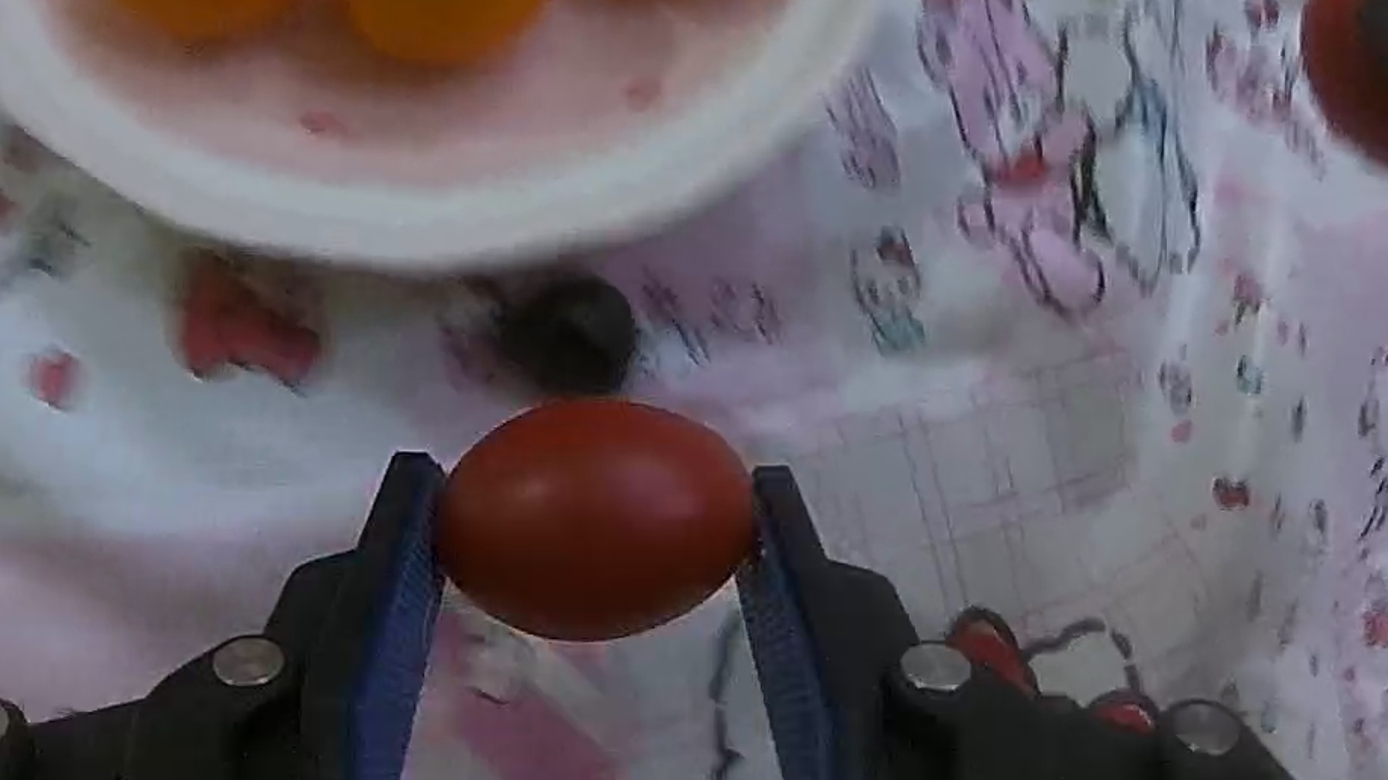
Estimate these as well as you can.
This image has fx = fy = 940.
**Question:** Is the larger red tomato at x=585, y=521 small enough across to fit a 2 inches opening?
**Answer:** yes

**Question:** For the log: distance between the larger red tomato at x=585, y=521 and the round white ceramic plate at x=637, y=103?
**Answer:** 3.6 inches

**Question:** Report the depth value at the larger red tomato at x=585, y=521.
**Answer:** 4.0 inches

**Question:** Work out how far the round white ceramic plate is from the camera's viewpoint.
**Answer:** 6.7 inches

